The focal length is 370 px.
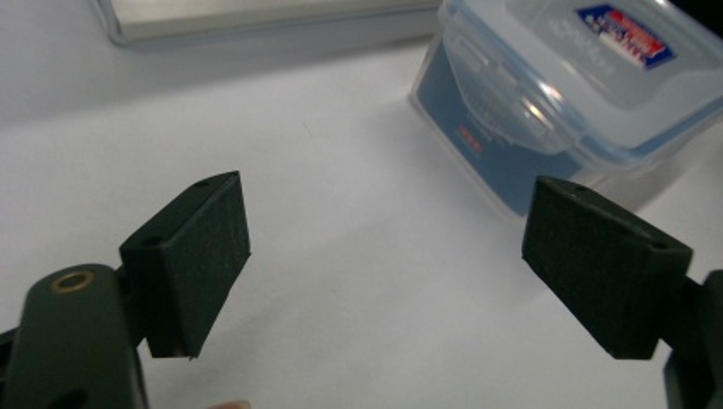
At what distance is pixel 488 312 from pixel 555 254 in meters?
0.08

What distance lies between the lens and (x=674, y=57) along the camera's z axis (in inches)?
7.89

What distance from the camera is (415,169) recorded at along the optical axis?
20.7 cm

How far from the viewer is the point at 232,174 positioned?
96mm

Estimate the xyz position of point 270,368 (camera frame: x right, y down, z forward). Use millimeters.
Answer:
(-33, 59, 132)

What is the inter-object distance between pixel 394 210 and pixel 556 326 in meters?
0.10

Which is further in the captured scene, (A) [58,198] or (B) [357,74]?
(B) [357,74]

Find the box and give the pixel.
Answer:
(546, 103)

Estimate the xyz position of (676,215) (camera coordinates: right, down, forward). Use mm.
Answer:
(217, 7, 253)

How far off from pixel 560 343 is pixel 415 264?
77 mm

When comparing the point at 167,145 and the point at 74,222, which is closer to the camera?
the point at 74,222

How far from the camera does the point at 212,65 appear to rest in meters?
0.21

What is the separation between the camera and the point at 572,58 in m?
0.17

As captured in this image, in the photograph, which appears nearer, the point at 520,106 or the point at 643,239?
the point at 643,239

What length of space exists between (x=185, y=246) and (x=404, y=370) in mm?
106

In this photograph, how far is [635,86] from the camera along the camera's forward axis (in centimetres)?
17.3

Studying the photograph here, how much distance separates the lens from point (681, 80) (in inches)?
7.41

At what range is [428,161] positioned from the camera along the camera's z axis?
21.3 cm
